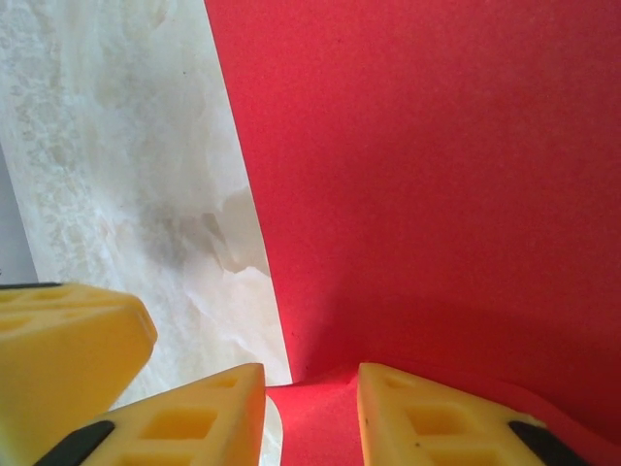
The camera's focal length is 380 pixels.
<question>Estimate how far the red paper near (430,141) sits to the left or right of the gripper tips. Roughly is fine.</question>
<answer>right: 2 centimeters</answer>
<question>For the gripper to line up with the red paper near (430,141), what vertical move in the gripper's frame is needed? Roughly is fine.</question>
<answer>up: 6 centimeters</answer>
